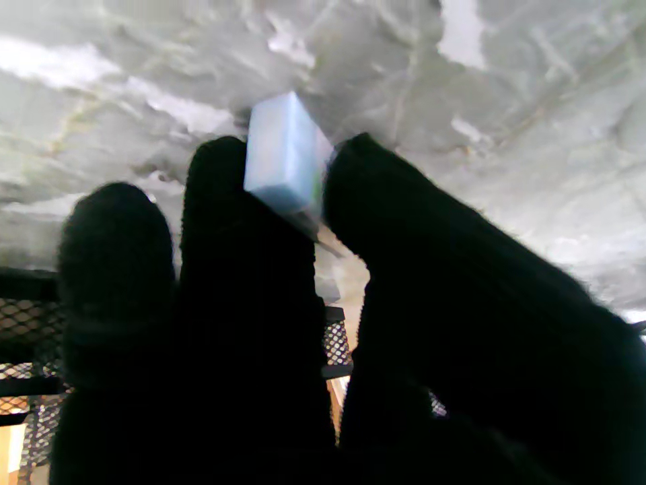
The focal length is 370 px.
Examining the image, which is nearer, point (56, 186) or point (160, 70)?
point (160, 70)

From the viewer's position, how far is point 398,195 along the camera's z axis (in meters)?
0.08

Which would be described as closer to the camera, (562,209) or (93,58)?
(93,58)

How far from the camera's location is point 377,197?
0.08 metres

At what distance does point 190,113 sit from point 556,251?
0.21 m

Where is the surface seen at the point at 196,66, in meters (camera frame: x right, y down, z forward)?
(-0.023, -0.032, 0.065)

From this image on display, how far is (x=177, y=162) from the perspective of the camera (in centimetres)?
8.9

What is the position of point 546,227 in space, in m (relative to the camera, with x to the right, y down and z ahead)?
(0.102, -0.007, 0.177)

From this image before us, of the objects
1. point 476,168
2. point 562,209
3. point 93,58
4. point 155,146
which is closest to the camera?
point 93,58

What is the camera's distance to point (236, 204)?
88 mm

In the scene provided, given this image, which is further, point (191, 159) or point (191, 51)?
point (191, 159)

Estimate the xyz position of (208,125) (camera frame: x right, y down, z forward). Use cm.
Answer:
(-2.6, -2.6, 8.0)

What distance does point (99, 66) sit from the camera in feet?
0.20

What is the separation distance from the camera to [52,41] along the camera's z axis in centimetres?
5.6

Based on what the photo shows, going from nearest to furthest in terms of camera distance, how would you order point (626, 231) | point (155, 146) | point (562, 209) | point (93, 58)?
point (93, 58), point (155, 146), point (562, 209), point (626, 231)

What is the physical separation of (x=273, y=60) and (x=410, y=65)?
2.8 centimetres

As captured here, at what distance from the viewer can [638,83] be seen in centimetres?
9.6

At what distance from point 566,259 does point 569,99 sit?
0.552 ft

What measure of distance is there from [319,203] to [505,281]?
0.150 ft

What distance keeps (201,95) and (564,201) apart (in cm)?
14.5

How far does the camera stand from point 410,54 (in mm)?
74

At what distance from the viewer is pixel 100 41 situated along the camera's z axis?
5.7 cm
